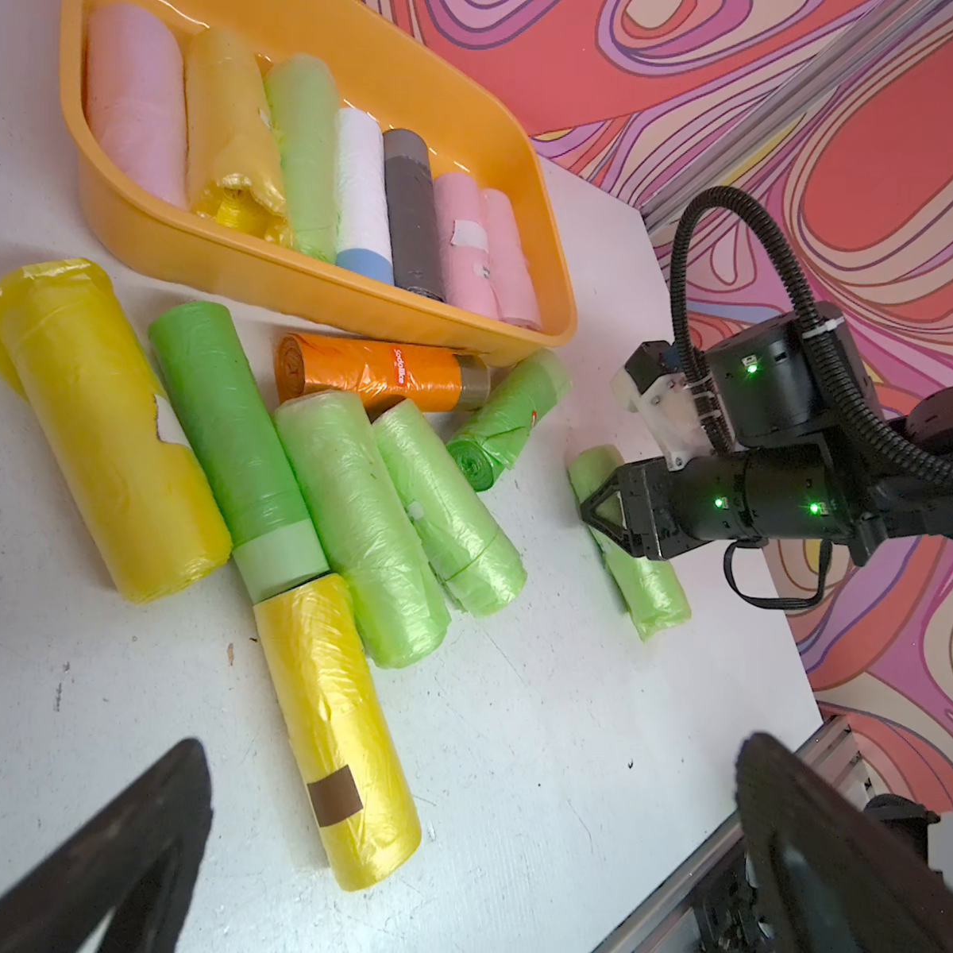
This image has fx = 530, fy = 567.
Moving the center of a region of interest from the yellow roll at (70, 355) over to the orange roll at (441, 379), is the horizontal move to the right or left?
right

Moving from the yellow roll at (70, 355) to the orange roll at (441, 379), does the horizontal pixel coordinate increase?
yes

